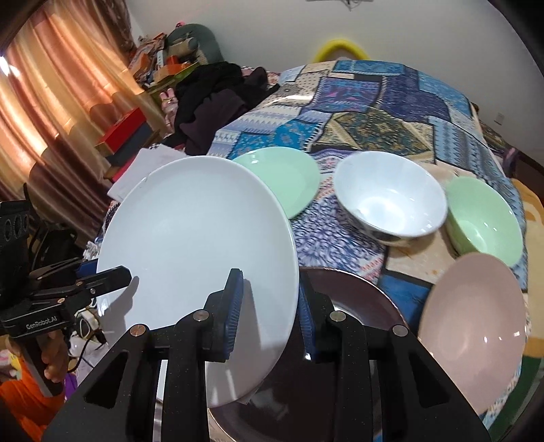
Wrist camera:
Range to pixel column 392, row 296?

About 17.2 centimeters from the camera.

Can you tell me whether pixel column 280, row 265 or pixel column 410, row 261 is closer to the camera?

Pixel column 280, row 265 is nearer.

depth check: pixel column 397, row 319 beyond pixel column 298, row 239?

no

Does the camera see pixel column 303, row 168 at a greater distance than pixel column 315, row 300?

yes

